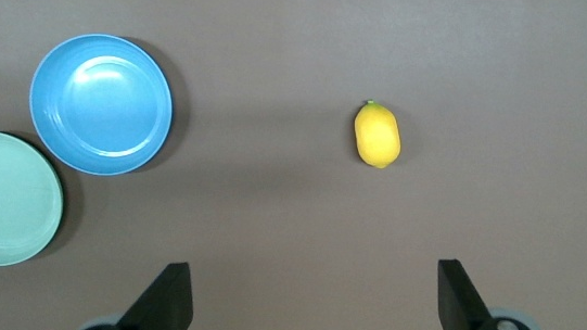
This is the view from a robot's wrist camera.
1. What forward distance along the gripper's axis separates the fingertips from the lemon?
Around 0.389 metres.
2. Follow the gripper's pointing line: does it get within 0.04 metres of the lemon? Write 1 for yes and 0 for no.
0
